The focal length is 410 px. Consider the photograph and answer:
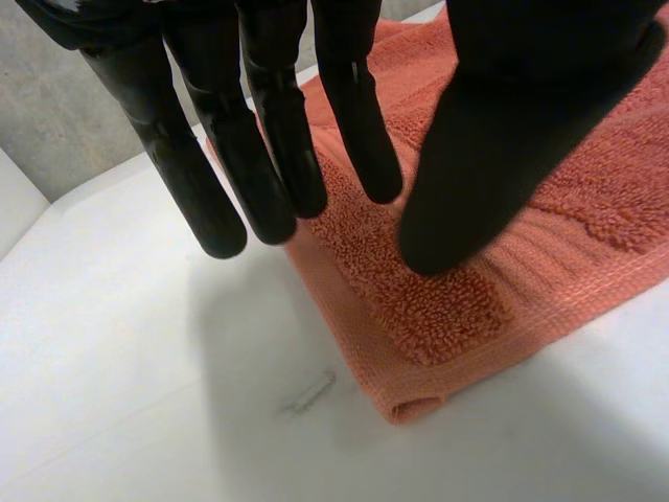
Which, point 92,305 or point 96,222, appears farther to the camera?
point 96,222

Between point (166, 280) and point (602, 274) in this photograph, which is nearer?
point (602, 274)

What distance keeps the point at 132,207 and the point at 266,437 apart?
0.29m

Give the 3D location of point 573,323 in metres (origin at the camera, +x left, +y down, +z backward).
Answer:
(-0.058, 0.017, -0.099)

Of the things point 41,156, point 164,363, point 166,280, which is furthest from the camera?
point 41,156

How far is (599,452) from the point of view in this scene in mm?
76

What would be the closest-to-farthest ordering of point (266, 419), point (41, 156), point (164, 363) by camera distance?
point (266, 419), point (164, 363), point (41, 156)

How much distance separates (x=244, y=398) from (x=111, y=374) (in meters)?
0.07

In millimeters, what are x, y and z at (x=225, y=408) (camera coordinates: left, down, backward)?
(32, 45, -120)

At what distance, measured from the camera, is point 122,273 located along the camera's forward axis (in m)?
0.24

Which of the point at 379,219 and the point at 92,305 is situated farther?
the point at 92,305

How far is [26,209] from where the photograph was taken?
507 mm

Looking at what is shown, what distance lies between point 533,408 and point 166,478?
9.4 centimetres

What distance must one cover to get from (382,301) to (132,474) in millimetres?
87

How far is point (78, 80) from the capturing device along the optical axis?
0.54 metres

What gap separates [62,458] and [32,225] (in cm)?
47.1

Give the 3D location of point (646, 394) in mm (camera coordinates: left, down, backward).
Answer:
(-62, 28, -81)

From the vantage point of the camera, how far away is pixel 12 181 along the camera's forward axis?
0.51 m

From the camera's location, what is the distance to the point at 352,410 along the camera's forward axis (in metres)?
0.10

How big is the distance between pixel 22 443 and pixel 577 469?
0.569 ft

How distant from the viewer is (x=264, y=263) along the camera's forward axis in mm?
179

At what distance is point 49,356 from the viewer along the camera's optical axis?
19.1 cm

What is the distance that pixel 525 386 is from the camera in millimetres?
91
